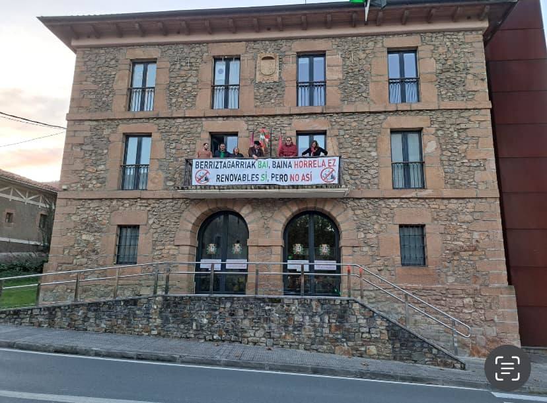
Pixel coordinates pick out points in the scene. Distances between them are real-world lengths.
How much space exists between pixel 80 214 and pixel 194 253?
3.98 meters

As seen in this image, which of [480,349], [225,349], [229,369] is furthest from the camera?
[480,349]

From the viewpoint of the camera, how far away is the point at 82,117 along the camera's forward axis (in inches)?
511

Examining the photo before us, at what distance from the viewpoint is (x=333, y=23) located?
12.5 m

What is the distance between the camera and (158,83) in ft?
42.7

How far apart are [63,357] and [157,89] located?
29.2 ft

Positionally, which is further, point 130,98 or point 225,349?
point 130,98

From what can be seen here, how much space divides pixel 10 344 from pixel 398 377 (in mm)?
8095

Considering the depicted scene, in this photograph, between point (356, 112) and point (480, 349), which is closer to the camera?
point (480, 349)

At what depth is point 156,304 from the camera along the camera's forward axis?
9.67 meters

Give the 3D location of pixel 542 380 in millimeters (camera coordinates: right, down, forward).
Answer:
(5523, 3669, 7727)

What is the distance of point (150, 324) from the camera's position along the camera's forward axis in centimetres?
959

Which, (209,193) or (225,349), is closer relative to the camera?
(225,349)

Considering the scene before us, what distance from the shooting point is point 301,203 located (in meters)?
11.7

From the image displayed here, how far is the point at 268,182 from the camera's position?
1120 cm

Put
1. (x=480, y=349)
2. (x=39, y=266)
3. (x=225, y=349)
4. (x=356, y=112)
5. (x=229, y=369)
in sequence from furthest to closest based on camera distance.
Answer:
(x=39, y=266)
(x=356, y=112)
(x=480, y=349)
(x=225, y=349)
(x=229, y=369)

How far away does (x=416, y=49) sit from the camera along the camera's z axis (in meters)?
12.4

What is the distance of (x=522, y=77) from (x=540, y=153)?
267 centimetres

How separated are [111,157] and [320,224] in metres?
7.32

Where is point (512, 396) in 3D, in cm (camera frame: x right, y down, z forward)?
(421, 343, 662)

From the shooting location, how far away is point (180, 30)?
514 inches

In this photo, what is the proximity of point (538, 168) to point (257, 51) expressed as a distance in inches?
388

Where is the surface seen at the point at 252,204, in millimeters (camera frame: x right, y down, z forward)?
(-676, 83, 11836)
